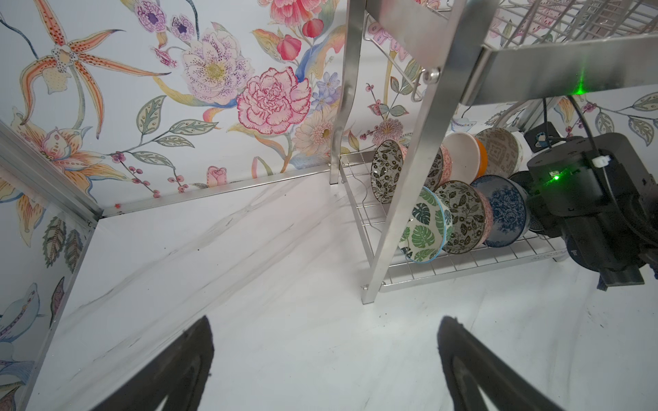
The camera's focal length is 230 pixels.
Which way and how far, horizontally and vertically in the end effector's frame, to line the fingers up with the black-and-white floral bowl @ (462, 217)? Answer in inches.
Move the gripper 8.7 inches right and 4.1 inches down.
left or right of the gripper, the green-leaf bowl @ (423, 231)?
Right for the green-leaf bowl @ (423, 231).
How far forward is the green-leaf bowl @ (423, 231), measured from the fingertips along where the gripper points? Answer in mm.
About 268 millimetres, forward only.
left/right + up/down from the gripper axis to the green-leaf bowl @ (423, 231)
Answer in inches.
To line the gripper up with the green-leaf bowl @ (423, 231) in its own frame, it should move 6.6 inches right and 5.3 inches down.
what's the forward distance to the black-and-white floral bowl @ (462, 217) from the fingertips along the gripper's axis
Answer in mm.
Roughly 260 millimetres.
